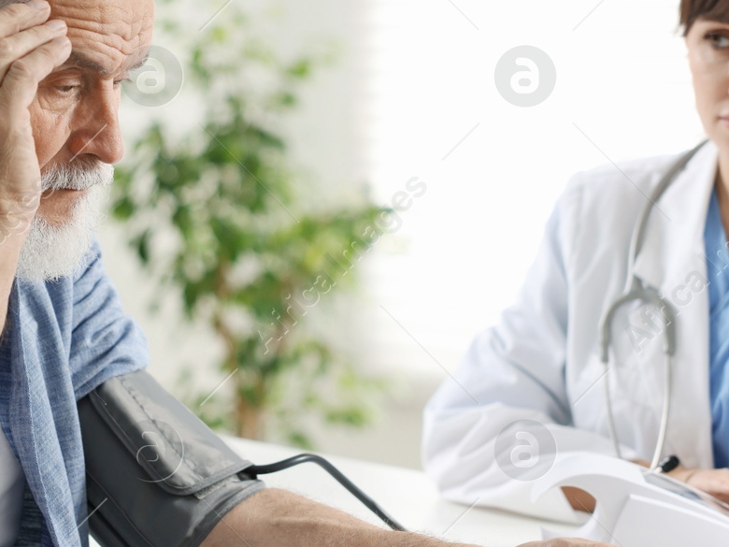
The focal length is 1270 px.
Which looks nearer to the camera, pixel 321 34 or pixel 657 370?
pixel 657 370

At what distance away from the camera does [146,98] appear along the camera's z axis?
3.10m

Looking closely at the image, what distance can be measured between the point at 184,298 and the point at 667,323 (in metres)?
1.50

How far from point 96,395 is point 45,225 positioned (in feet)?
0.76

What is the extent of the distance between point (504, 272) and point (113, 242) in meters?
1.00

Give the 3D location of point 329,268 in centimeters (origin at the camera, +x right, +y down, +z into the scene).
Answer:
(-9, -1, 311)

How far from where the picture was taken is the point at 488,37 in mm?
3155

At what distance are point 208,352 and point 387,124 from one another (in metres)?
0.81

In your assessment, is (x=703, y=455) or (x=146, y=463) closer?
(x=146, y=463)

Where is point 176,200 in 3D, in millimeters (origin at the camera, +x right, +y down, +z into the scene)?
(-452, -175, 3024)

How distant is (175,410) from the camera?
1.36m

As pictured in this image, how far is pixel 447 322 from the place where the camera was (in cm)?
329

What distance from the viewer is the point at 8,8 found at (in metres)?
1.05

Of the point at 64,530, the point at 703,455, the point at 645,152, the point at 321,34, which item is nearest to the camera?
the point at 64,530

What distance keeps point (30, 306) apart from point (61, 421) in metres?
0.12

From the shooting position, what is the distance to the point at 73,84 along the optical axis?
1.12 meters

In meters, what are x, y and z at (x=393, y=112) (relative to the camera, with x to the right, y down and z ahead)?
(0.08, -0.43, 3.37)

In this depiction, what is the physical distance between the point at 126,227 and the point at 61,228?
201cm

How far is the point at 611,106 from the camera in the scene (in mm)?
2959

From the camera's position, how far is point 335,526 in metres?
1.26

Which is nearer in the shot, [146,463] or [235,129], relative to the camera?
[146,463]

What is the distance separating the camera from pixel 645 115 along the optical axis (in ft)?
9.59

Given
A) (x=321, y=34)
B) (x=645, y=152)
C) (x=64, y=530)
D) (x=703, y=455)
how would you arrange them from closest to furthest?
(x=64, y=530)
(x=703, y=455)
(x=645, y=152)
(x=321, y=34)
